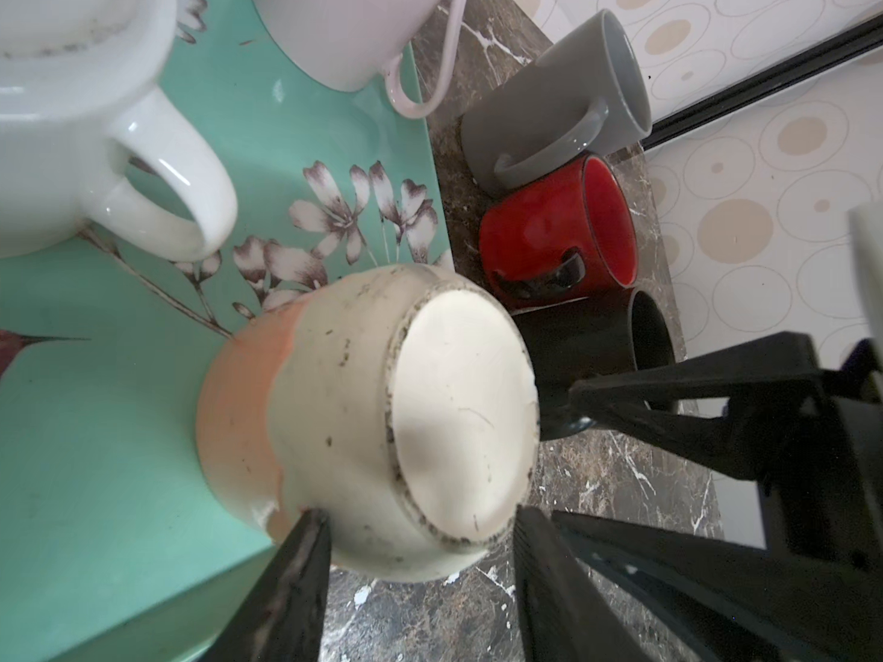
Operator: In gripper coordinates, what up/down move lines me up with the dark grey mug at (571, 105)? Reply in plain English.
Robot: The gripper's vertical error to the dark grey mug at (571, 105), expressed in its own frame, is 0.078 meters up.
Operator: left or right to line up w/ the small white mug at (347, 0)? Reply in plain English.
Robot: In the photo, the small white mug at (347, 0) is found to the left of the gripper.
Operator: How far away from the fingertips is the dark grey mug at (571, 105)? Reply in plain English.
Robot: The straight-line distance between the gripper tips and the dark grey mug at (571, 105) is 0.250 meters.
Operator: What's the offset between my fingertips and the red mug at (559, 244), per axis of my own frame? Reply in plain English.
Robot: Relative to the jaws and in their own frame, the red mug at (559, 244) is 0.089 meters right, 0.006 meters up and 0.178 meters forward.
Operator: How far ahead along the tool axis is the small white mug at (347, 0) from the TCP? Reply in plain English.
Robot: In the gripper's forward direction, the gap from the tips to the small white mug at (347, 0) measures 0.161 meters.
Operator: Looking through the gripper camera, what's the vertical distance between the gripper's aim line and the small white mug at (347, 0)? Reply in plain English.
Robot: In the wrist camera image, the vertical offset of the small white mug at (347, 0) from the gripper's pointing line is 0.121 meters up.
